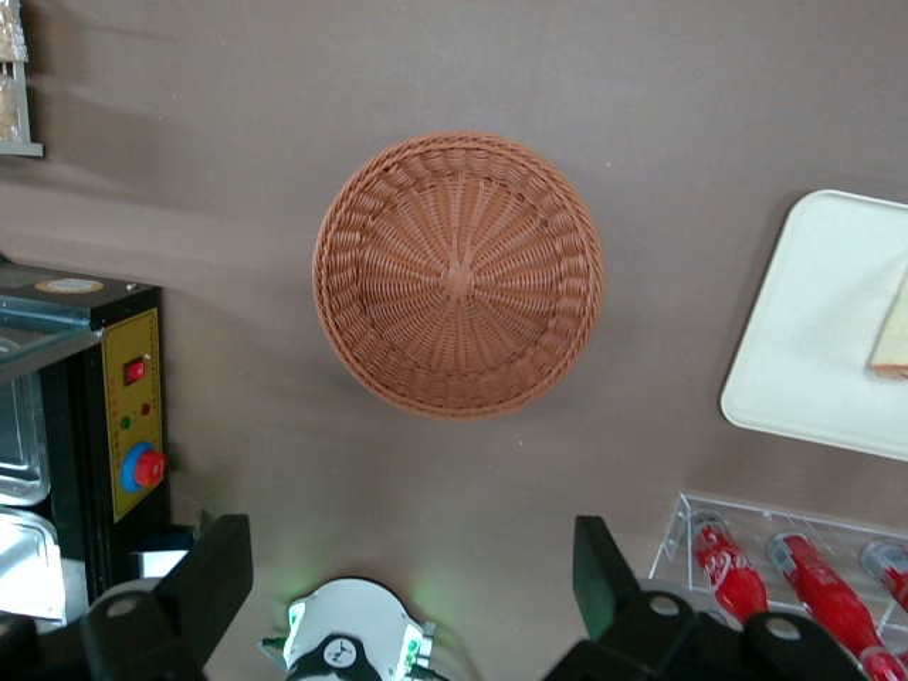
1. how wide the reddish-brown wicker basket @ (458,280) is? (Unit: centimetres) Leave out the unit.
29.1
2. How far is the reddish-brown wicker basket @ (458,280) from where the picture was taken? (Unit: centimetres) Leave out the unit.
60.1
